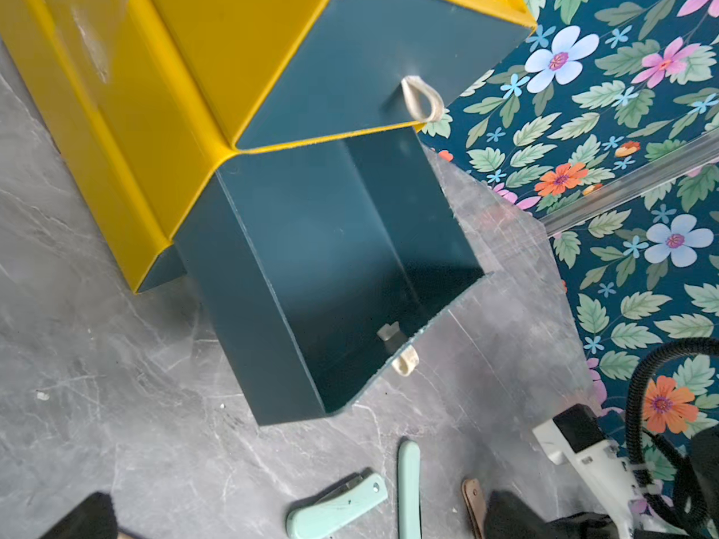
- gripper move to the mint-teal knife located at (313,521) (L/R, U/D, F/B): Right: 0.3 centimetres, down: 17.0 centimetres, forward: 11.3 centimetres
